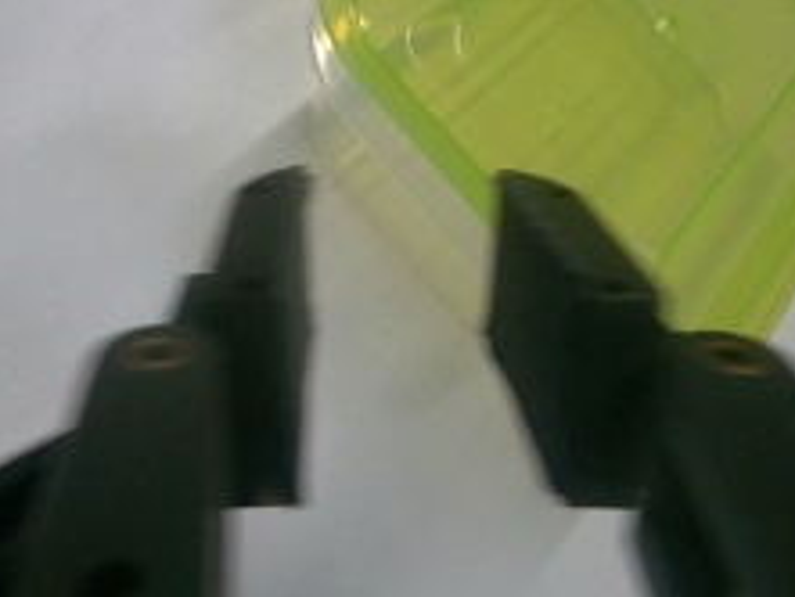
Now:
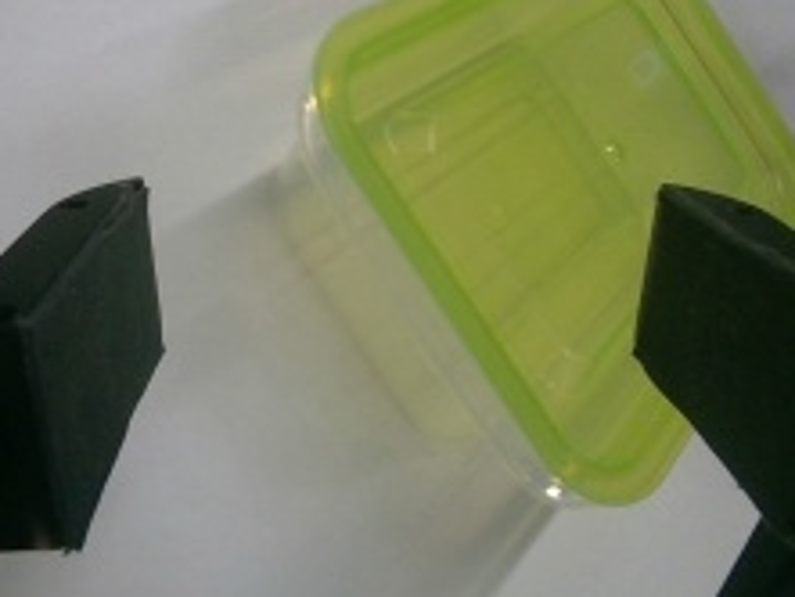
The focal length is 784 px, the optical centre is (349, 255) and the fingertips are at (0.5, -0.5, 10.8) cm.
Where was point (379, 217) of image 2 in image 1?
[415, 145]
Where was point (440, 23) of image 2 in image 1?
out of view
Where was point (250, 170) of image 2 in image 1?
[284, 107]
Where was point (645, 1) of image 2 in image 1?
out of view
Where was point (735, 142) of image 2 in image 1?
out of view
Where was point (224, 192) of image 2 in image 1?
[261, 133]
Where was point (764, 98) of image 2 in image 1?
out of view
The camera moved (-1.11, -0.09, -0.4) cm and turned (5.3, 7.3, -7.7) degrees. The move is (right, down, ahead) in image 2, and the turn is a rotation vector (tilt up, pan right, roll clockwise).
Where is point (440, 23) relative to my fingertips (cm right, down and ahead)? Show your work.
Match in image 1: out of view, so can't triangulate
Depth by eye ≈ 17.6 cm
Right of the camera = (x - centre x) × depth / focal length = (440 - 349) × 17.6 / 784 = 2.0 cm
Down from the camera = (y - centre y) × depth / focal length = (23 - 255) × 17.6 / 784 = -5.2 cm
Offset = (right, down, depth) - fingertips = (2.0, -5.2, 17.6) - (0.5, -0.5, 10.8) = (1.5, -4.7, 6.8) cm
Would closing now pinch that exact spot? no
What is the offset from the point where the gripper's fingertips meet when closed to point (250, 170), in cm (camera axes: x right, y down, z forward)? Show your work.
Match in image 1: (284, 107)
Lens distortion: small
Without the rotation = (284, 107) rotated by (-5.3, -7.3, 7.7) degrees = (199, 165)
Disparity in x = 199 - 250 = -51 px
Pixels from centre = 199 - 349 = -150 px
Depth = (focal length × move right - pixels from centre × move ahead) / disparity = (784 × (-1.11) - (-150) × (-0.4)) / (-51) = (-870.24 - 60) / (-51) = -930.24 / (-51) = 18.2 cm
Right of the camera = (x - centre x) × depth / focal length = (250 - 349) × 18.2 / 784 = -2.3 cm
Down from the camera = (y - centre y) × depth / focal length = (170 - 255) × 18.2 / 784 = -2.0 cm
Offset = (right, down, depth) - fingertips = (-2.3, -2.0, 18.2) - (0.5, -0.5, 10.8) = (-2.8, -1.5, 7.4) cm
Would closing now pinch that exact spot? no
